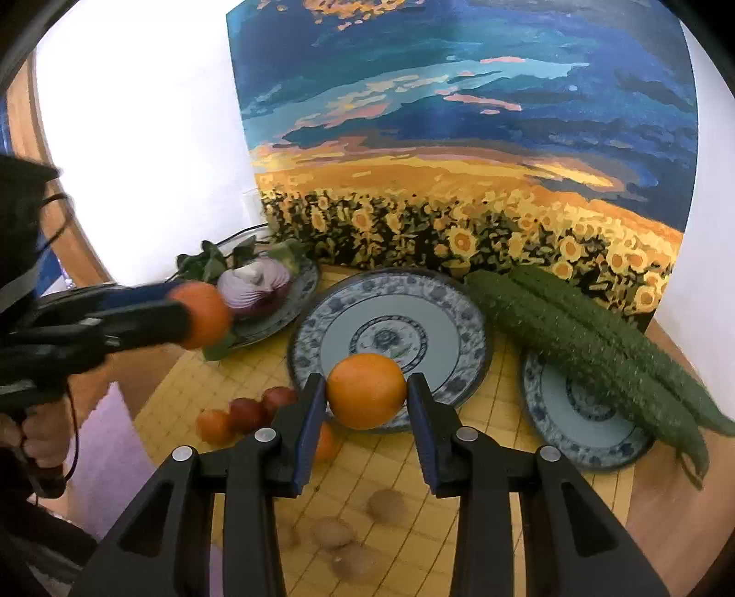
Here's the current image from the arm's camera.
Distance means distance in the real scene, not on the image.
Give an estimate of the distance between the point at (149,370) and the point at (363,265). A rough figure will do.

That's roughly 32 cm.

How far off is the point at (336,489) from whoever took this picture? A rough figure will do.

Depth: 17 cm.

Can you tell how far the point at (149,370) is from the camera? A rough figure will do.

Around 28 cm.

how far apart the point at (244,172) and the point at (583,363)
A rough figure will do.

Just about 48 cm.

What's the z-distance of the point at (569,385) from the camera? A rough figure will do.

I'd say 18 cm.

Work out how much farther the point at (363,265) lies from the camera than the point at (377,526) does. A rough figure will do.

About 19 cm.

